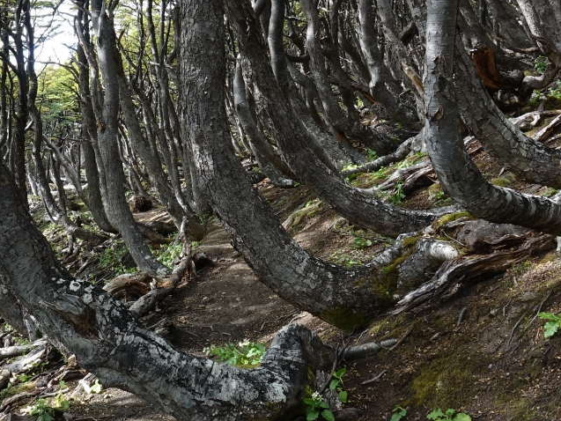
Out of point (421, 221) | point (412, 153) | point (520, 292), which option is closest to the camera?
point (520, 292)

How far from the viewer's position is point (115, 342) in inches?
152

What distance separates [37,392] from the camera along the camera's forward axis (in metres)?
7.19

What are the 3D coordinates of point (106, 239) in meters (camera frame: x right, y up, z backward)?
(-4.34, -0.71, -15.41)

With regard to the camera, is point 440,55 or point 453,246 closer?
point 440,55

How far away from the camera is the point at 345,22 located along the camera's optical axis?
2111 cm

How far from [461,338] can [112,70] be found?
7.28 metres

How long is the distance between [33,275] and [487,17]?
62.2 ft

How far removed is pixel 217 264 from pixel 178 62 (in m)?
6.12

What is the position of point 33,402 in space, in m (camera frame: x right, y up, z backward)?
(-2.83, -2.22, -6.92)

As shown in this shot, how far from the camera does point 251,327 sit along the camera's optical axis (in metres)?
7.78

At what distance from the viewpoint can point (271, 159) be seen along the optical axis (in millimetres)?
11940

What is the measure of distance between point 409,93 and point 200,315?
7593 mm

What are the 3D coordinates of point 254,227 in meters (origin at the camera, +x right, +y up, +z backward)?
(-0.22, -0.13, -4.94)

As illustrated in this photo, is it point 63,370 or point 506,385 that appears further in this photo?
point 63,370

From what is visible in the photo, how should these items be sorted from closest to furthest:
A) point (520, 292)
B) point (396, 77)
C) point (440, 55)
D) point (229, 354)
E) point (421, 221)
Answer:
point (440, 55) → point (520, 292) → point (229, 354) → point (421, 221) → point (396, 77)

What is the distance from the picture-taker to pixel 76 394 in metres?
6.81

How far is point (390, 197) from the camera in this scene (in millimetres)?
9530

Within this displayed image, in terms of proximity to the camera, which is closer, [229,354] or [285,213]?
[229,354]

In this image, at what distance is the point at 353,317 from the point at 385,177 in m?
5.87

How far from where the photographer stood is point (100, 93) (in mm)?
13976

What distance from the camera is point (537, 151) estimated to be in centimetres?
625

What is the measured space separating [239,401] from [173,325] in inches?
171
